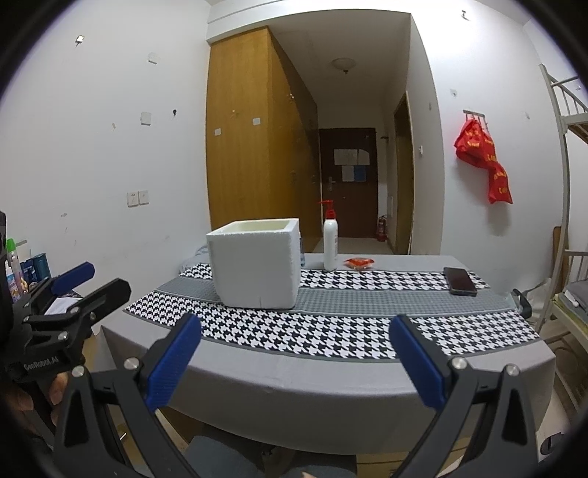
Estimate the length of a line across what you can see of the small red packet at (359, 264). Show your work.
Actual span ≈ 9.3 cm
Endpoints: (343, 264), (373, 264)
Span in the image = 373 - 343 = 30 px
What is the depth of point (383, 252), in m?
3.232
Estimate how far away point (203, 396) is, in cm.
29.0
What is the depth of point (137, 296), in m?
1.131
